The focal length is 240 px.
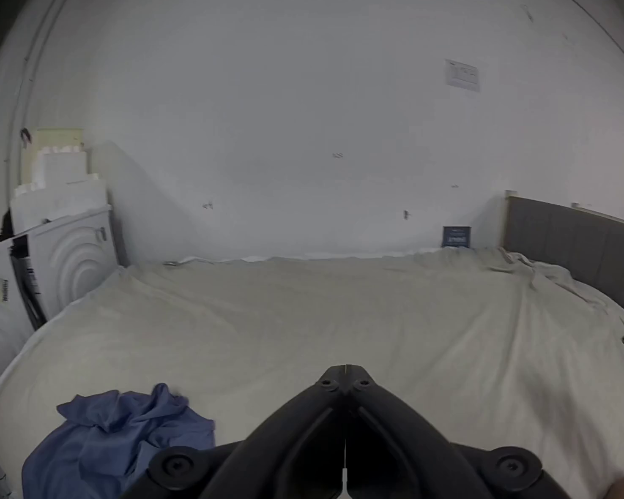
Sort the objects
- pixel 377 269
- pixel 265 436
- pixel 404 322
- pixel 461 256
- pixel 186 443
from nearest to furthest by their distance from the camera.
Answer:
pixel 265 436 → pixel 186 443 → pixel 404 322 → pixel 377 269 → pixel 461 256

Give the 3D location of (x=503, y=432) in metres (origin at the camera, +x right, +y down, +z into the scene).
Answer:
(0.279, 0.276, 0.209)

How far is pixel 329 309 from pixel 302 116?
861 millimetres

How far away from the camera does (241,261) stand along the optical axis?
989mm

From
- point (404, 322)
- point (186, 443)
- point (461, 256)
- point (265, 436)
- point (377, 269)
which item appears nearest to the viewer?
point (265, 436)

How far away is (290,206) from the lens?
1111 mm

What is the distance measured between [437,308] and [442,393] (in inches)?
11.26

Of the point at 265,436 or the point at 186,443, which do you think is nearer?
the point at 265,436

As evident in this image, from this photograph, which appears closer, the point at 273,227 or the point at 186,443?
the point at 186,443

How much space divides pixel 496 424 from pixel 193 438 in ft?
1.525

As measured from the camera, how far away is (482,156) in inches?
39.19

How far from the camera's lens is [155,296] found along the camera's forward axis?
0.701 meters

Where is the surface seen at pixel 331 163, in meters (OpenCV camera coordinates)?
(0.081, -0.392, 1.055)

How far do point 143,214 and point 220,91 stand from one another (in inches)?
29.67

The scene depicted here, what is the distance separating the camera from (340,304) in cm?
62.8

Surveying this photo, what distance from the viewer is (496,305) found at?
52.5 centimetres

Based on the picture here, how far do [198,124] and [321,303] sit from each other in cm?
102.9

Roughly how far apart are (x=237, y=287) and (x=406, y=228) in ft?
2.714

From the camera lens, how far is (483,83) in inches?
34.48

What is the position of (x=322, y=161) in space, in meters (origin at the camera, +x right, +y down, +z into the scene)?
(0.041, -0.403, 1.053)

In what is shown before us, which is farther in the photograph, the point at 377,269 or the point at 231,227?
the point at 231,227

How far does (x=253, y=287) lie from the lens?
2.473 ft

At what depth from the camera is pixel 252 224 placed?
1.137 metres
